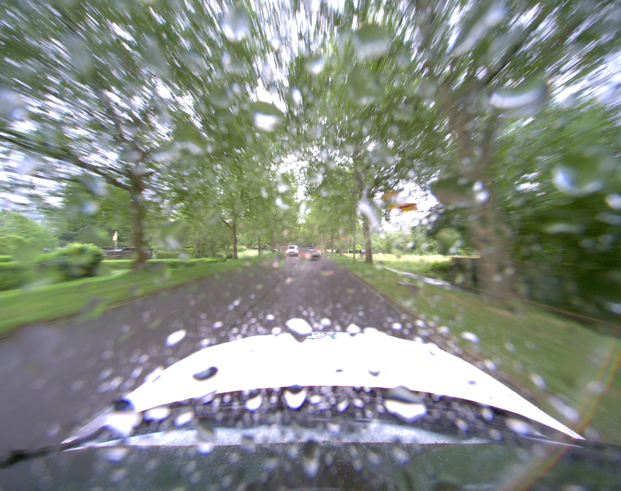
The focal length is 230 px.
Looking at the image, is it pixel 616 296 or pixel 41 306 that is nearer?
pixel 41 306

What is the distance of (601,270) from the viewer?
831cm

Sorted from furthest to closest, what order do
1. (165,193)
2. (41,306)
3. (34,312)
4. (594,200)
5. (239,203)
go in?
(239,203) → (165,193) → (594,200) → (41,306) → (34,312)

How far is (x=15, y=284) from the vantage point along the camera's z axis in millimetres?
14730

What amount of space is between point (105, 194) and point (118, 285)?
11116 mm

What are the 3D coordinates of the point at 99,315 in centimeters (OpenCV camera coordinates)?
(-519, 169, 561)

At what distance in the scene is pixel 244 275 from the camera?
1285 centimetres

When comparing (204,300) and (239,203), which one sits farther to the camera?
(239,203)

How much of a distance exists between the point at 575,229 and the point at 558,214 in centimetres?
65

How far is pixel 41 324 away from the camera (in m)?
4.63

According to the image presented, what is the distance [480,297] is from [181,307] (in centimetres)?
778

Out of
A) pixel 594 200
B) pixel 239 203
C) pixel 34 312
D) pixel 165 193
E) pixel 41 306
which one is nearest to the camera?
pixel 34 312

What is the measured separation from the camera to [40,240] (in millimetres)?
35720

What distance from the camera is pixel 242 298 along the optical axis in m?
6.93

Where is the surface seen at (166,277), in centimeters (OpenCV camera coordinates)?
(-657, 146, 1030)

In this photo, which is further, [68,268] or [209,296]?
[68,268]

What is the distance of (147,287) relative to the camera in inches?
319

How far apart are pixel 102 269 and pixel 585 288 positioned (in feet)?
106

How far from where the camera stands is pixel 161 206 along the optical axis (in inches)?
638

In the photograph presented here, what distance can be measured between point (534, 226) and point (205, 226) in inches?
1200

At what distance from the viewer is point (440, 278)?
19.7 m

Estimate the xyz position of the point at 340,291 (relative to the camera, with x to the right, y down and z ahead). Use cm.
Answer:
(89, 158, 794)

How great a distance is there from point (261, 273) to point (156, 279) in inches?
209
